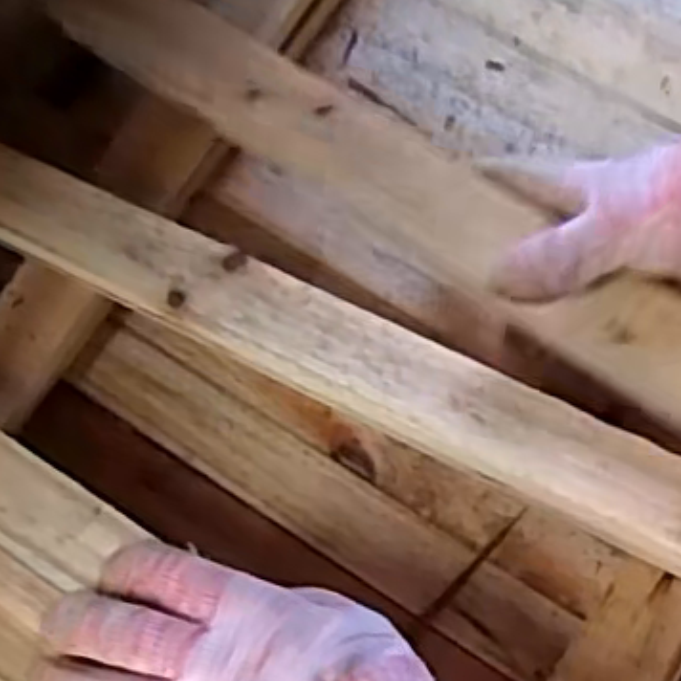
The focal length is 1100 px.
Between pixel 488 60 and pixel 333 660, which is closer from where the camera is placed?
pixel 333 660

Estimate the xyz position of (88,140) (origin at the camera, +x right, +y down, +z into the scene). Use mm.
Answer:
(-139, -109, 626)

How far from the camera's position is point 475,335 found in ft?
1.818

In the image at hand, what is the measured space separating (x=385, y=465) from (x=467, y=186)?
0.138 metres

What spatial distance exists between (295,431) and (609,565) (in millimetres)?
165

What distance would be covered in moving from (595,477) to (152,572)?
189 millimetres

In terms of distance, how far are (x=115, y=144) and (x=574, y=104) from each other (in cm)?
24.9

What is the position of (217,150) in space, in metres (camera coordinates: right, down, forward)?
(-0.065, -0.099, 0.594)

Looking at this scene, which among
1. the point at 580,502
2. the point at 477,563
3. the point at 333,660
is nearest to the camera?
the point at 333,660

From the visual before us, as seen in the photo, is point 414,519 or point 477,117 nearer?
point 414,519

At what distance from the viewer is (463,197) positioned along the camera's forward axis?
522 millimetres

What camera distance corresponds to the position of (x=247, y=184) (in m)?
0.593

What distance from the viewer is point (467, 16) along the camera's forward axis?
0.625 metres

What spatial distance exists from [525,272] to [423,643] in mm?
176

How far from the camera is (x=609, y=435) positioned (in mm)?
471

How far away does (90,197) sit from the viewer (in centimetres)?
53.3

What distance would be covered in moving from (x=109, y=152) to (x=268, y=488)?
215mm

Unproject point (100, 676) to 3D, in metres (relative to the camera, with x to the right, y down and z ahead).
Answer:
(-0.094, 0.132, 0.424)

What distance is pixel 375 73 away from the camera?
2.025 feet

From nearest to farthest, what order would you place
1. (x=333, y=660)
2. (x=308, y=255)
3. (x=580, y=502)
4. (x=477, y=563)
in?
1. (x=333, y=660)
2. (x=580, y=502)
3. (x=477, y=563)
4. (x=308, y=255)

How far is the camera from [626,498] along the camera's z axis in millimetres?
458

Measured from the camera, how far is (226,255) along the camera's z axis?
1.702 feet

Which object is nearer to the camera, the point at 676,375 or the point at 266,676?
the point at 266,676
